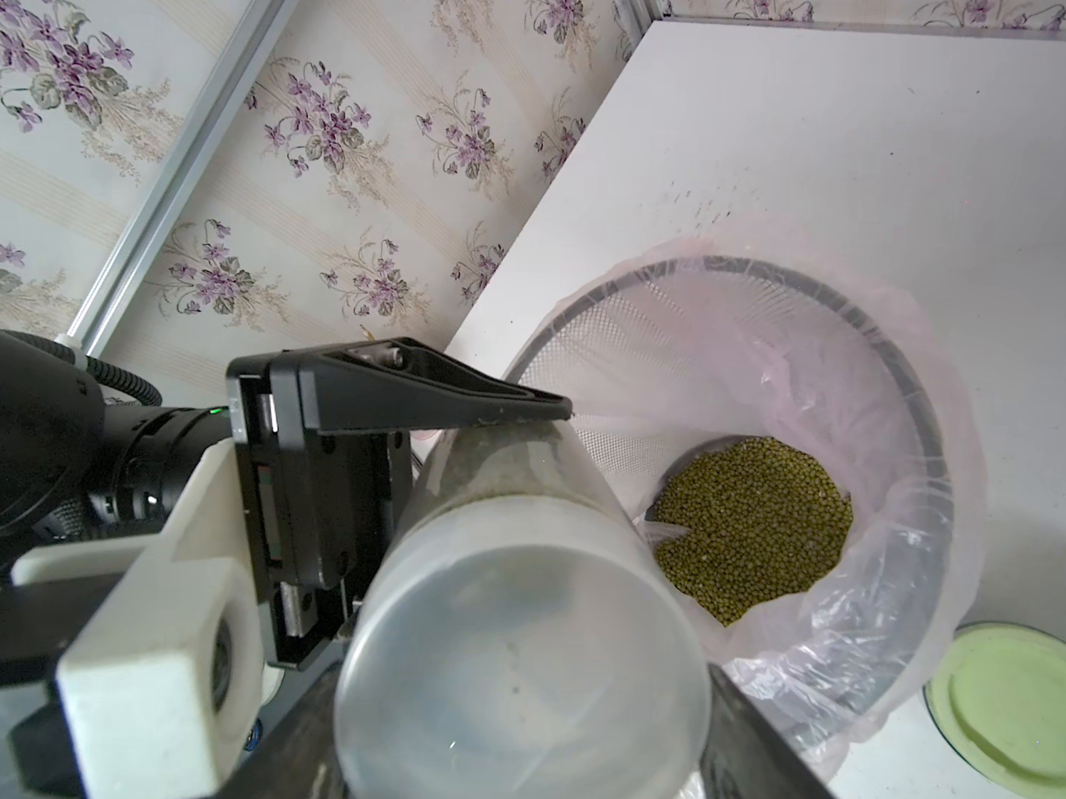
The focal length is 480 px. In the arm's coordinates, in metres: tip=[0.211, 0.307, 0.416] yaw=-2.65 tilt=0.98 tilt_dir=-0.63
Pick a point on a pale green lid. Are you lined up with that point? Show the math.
Pale green lid: pixel (1031, 712)
Going straight down, the gripper lands at: (523, 690)
Error right in the picture ≈ 0.127 m
Error up in the picture ≈ -0.028 m
Picture right, in the arm's axes = (cos(yaw), sin(yaw)) = (cos(-2.65), sin(-2.65)) = (-0.882, -0.472)
Picture up, in the arm's axes = (-sin(yaw), cos(yaw)) = (0.472, -0.882)
Move = error right × picture right + error up × picture up = 0.127 × (-0.882, -0.472) + (-0.028) × (0.472, -0.882) = (-0.125, -0.035) m
New position = tip + move = (0.211, 0.307) + (-0.125, -0.035) = (0.086, 0.272) m
Length of the move = √((-0.125)² + (-0.035)²) = 0.130 m
Lined up (within 0.02 m)? 0.130 ≥ 0.02, so no
